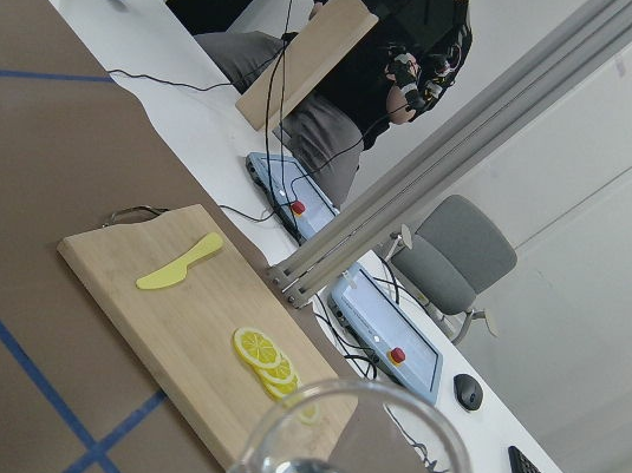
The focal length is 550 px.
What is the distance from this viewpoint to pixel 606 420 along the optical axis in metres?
2.538

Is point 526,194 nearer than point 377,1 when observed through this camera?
No

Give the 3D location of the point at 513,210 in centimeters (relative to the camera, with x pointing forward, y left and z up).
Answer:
(249.5, -89.2, 11.8)

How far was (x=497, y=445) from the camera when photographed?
1233 millimetres

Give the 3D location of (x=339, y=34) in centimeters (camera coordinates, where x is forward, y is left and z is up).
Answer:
(128.1, -5.5, 47.2)

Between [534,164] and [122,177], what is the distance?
2.141 meters

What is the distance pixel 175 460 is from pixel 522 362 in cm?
248.8

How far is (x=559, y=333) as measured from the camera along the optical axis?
256.2 centimetres

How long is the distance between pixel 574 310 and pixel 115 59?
7.372ft

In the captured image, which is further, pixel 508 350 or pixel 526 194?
pixel 508 350

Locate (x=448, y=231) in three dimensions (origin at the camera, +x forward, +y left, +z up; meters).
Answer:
(2.369, -0.569, 0.020)

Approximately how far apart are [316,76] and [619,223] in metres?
1.692

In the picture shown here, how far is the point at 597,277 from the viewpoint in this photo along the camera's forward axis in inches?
96.71

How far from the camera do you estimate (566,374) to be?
259.7 centimetres

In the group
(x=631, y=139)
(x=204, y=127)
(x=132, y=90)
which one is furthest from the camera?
(x=631, y=139)

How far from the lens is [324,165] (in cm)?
151.7

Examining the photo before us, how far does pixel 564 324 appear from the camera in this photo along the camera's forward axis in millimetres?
2548

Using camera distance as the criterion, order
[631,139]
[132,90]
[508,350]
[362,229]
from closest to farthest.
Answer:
[362,229], [132,90], [631,139], [508,350]

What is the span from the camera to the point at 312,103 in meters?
1.659

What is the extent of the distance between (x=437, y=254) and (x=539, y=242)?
1.612ft

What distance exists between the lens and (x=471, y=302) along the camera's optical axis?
2.412 meters

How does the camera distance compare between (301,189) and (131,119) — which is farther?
(301,189)

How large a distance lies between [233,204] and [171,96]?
302mm
